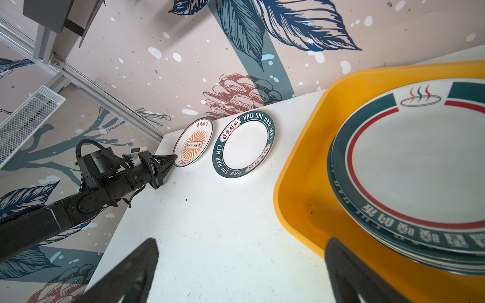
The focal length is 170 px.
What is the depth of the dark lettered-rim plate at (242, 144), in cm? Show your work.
Actual span ≈ 17.7 cm
Edge pixels: (219, 174), (268, 114)
Span in the image = √((268 − 219)² + (174 − 114)²) = 77 px
Depth = focal length × actual span ÷ span in the image = 170 × 17.7 ÷ 77 = 39.1 cm
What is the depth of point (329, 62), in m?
0.35
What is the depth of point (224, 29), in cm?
35.3
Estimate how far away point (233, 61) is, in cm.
40.6
